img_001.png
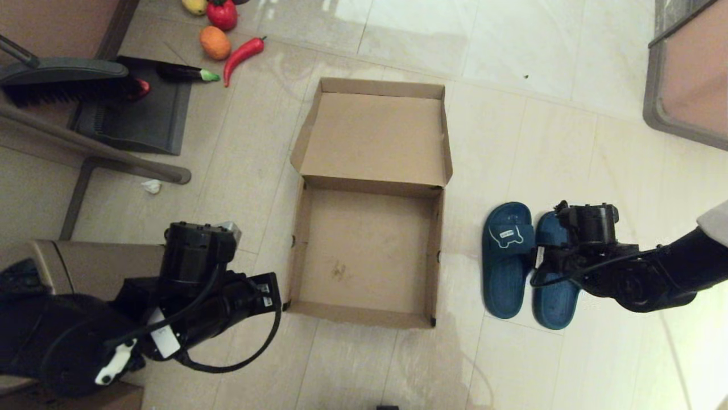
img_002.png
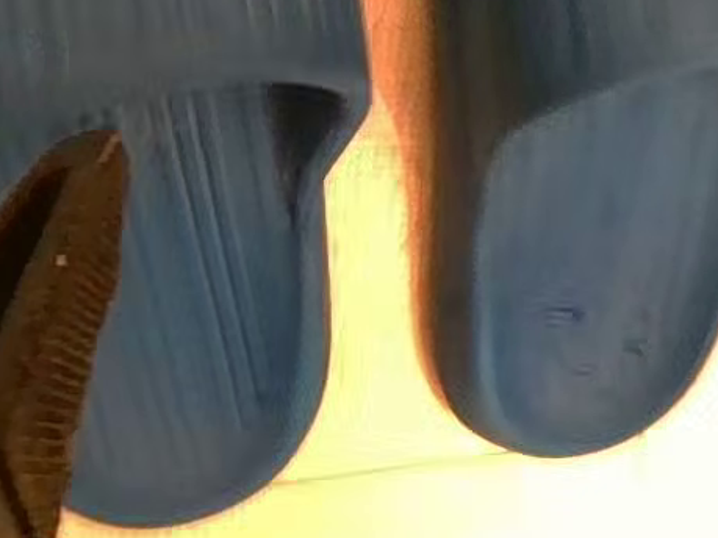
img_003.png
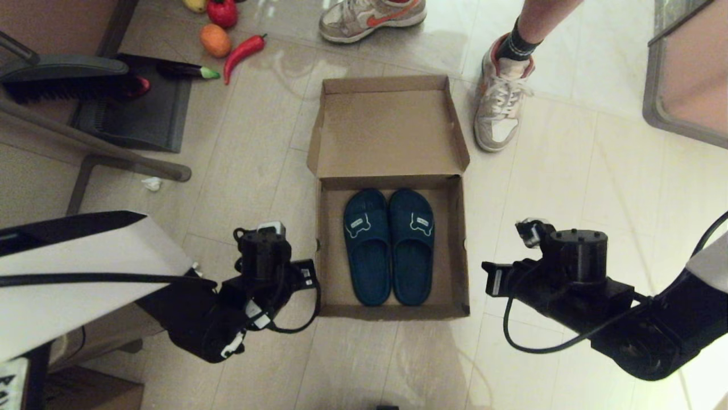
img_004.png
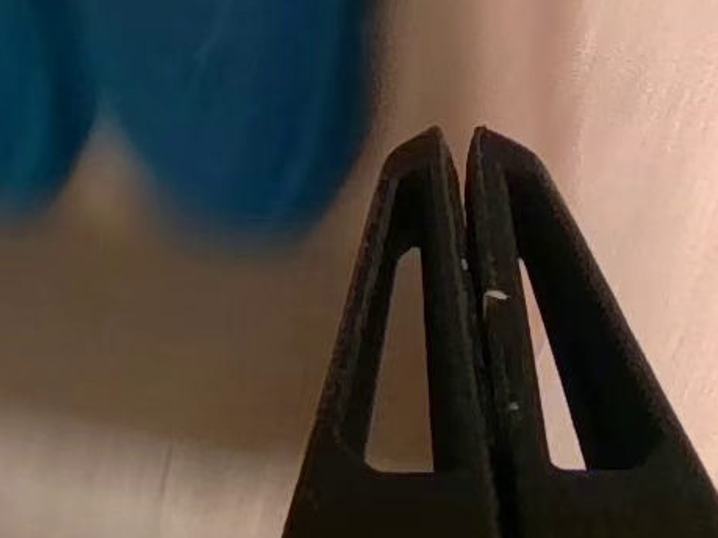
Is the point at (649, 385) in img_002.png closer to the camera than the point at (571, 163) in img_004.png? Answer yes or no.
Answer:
no
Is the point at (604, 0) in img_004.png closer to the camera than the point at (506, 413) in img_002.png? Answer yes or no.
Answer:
yes
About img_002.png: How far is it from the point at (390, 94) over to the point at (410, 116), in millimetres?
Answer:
9 millimetres
